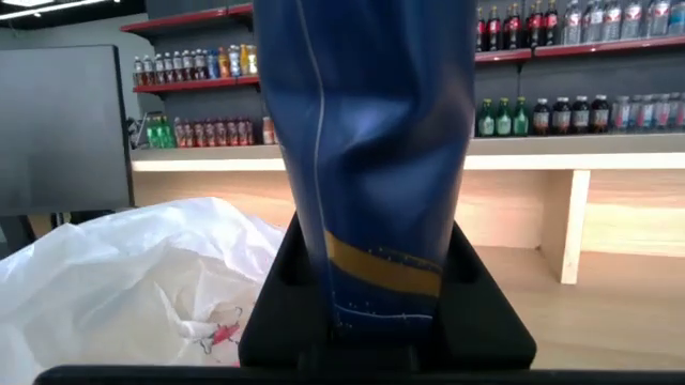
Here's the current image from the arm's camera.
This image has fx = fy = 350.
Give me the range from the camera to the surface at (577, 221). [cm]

43.2 centimetres

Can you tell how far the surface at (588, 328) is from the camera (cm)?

37.7 centimetres

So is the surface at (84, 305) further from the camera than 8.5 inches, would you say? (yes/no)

yes

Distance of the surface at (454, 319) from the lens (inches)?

2.7 inches

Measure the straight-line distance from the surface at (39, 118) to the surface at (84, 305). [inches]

18.1 inches

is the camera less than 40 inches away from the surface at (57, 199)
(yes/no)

yes

